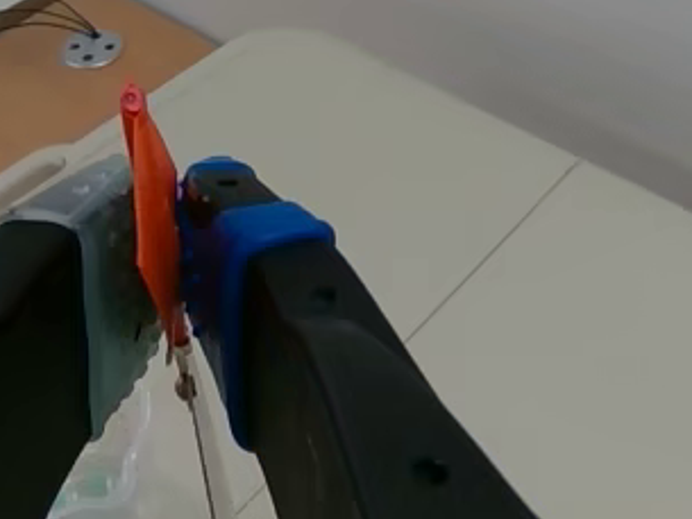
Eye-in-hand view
Along the camera's viewing axis, the orange handle located at column 150, row 216 is 11.0 centimetres out.
Straight-line distance, the orange handle located at column 150, row 216 to the spot at column 277, row 379: 3.1 centimetres.
From the lens, the spot at column 604, row 377 is about 49.9 centimetres away.
The distance from the camera to the spot at column 277, row 379 is 9.2 centimetres.
In the comparison between the spot at column 450, row 32 and the spot at column 370, row 454, the closer to the camera is the spot at column 370, row 454.
Checking the spot at column 579, row 404 against the spot at column 491, row 98, the one with less depth is the spot at column 579, row 404.
The spot at column 604, row 377 and the spot at column 450, row 32 are 39.8 centimetres apart.
By my estimate, the spot at column 650, row 332 is 51.6 centimetres from the camera.
